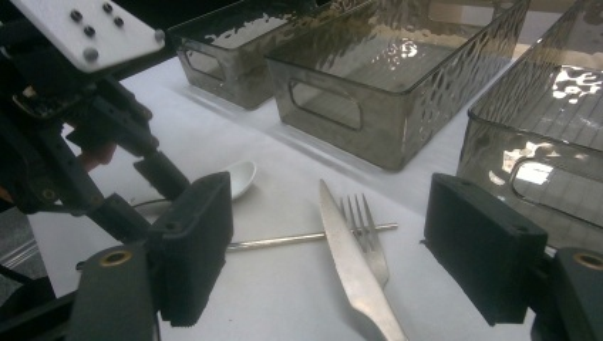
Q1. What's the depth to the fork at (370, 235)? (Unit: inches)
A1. It's 8.8 in away.

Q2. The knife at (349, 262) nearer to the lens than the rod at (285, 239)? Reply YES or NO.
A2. YES.

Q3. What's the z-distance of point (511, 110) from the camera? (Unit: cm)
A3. The camera is 26.2 cm from point (511, 110).

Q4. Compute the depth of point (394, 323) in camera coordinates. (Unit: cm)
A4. Roughly 16.3 cm.

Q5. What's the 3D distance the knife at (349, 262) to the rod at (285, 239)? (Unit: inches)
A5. Best guess: 2.3 in.

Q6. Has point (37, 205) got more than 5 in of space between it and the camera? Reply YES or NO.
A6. YES.

